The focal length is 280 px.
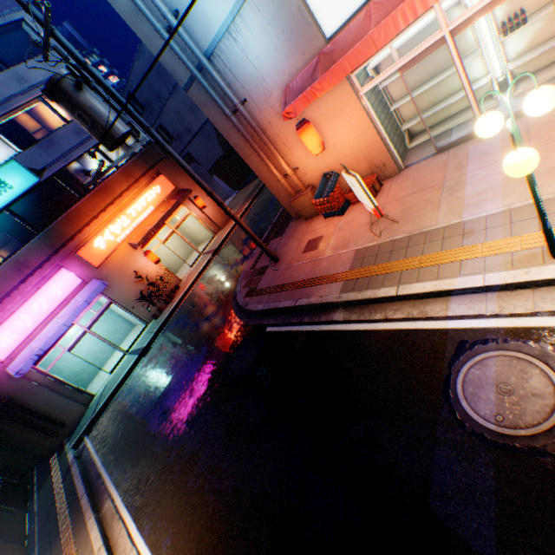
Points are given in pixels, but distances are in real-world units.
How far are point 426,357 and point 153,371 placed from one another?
1070cm

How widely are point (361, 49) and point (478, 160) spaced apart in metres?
3.48

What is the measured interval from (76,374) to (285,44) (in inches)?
733

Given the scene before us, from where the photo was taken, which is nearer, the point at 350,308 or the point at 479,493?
the point at 479,493

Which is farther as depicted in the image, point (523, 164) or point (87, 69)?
point (87, 69)

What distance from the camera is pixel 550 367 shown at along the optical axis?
3.26 m

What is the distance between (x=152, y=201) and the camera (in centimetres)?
1698

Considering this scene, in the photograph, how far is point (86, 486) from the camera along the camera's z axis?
336 inches

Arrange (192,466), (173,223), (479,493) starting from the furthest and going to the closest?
1. (173,223)
2. (192,466)
3. (479,493)

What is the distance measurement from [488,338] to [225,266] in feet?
39.0

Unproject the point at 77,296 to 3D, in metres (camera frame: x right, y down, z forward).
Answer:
(-9.98, 0.93, 13.85)

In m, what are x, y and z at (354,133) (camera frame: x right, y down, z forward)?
(2.15, -4.02, 7.78)

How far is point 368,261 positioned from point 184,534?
6553 mm

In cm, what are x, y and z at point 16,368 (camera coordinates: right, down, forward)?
(-1105, 388, 1177)

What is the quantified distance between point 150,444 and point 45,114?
1718 cm

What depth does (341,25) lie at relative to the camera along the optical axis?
20.6 feet

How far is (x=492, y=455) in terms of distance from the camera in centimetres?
309

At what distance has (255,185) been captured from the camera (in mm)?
22734

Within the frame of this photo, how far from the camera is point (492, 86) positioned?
7.27 metres

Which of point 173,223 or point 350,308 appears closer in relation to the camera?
point 350,308

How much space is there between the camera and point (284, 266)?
30.3 feet

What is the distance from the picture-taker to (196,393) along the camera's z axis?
320 inches

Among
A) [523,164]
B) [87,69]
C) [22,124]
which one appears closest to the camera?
[523,164]
